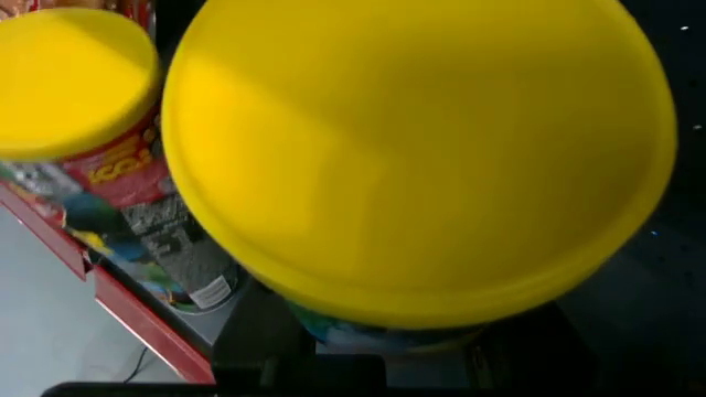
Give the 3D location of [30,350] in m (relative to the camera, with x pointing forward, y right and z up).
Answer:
(1.103, -0.985, -0.469)

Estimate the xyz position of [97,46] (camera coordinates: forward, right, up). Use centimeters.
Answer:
(11.7, -8.3, 5.0)

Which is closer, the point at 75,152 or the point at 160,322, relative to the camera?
the point at 75,152

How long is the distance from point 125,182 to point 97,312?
4.347ft

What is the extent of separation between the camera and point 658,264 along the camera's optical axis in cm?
32.7

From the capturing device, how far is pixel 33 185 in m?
0.12

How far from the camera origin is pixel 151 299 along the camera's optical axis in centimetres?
28.8

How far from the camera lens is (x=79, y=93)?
0.11 metres

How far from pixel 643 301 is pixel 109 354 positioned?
134.6cm

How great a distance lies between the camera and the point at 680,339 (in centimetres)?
30.2

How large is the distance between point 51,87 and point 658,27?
31.9cm

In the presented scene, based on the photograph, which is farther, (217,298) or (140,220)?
(217,298)

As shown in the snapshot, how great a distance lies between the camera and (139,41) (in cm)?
12.0

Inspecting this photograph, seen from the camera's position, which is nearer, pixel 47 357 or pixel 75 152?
pixel 75 152

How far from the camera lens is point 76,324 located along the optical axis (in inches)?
45.17

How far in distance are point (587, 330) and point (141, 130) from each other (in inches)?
14.00

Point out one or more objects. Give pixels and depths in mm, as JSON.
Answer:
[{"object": "standing can", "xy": [72, 99], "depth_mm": 106}]

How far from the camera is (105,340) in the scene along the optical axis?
113.2cm
